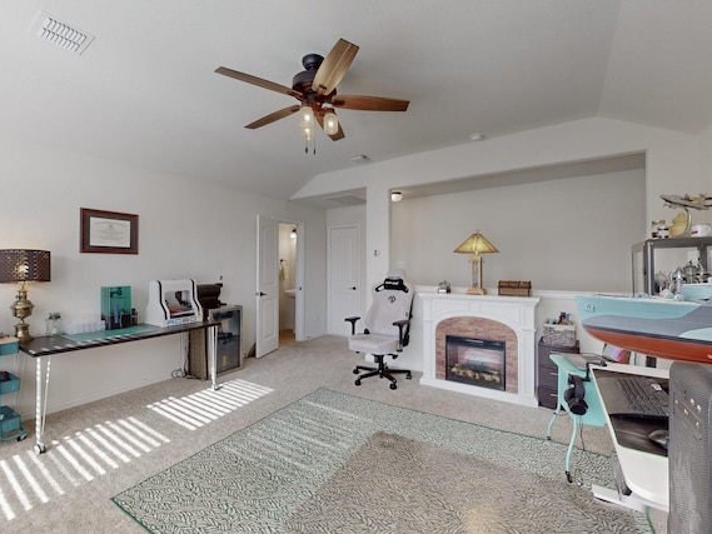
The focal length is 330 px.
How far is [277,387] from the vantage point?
3637 millimetres

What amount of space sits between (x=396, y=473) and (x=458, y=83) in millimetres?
2805

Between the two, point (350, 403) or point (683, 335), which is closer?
point (683, 335)

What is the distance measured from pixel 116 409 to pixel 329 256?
160 inches

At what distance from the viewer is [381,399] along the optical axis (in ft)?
11.0

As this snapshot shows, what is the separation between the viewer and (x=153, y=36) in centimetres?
200

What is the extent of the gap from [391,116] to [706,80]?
6.86ft

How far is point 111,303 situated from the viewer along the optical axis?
128 inches

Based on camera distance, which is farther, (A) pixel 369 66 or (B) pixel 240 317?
(B) pixel 240 317

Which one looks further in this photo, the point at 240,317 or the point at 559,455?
the point at 240,317

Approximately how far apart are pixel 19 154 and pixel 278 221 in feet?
9.87

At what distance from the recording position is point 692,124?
8.82 ft

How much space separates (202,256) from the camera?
4211 millimetres

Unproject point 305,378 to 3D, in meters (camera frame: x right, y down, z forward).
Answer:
(-0.60, 1.31, 3.91)

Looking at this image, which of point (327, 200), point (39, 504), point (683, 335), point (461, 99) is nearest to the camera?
point (683, 335)

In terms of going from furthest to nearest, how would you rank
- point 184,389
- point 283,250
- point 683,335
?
point 283,250, point 184,389, point 683,335

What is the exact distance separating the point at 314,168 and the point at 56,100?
9.01 feet

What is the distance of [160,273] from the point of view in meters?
3.77

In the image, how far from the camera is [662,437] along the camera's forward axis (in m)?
1.05

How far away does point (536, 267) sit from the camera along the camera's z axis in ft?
15.4

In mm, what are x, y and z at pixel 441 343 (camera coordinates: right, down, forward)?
(939, 850, 3775)

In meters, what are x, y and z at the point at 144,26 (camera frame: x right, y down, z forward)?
(-1.25, -1.41, 1.92)

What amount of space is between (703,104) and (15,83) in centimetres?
475
